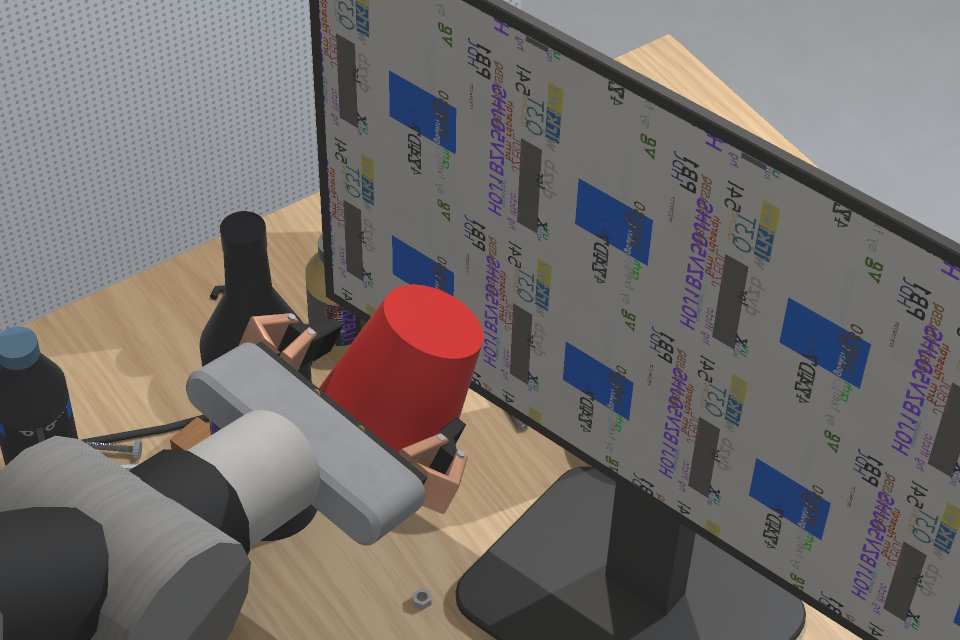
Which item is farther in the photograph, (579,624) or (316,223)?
(316,223)

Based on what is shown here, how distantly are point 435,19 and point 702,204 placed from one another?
0.658 feet

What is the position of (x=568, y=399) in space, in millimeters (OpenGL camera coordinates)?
(60, -54, -1364)

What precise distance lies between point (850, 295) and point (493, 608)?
1.524 ft

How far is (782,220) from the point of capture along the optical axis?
1.11 meters

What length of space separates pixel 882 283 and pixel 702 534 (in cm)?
31.8

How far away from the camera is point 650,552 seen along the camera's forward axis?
1432mm

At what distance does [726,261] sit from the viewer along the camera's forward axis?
1168 millimetres

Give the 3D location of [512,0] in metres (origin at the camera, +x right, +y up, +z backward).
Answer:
(0.035, 0.342, -2.153)

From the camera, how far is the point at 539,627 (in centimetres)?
146.2

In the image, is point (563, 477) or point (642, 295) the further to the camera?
point (563, 477)

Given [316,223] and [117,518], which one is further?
[316,223]

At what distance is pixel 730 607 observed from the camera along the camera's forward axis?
4.844 feet

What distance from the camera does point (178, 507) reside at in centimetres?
99.0

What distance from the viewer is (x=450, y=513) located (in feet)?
5.05

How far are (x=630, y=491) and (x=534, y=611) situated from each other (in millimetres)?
134

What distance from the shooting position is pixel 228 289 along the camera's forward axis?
1.35 metres
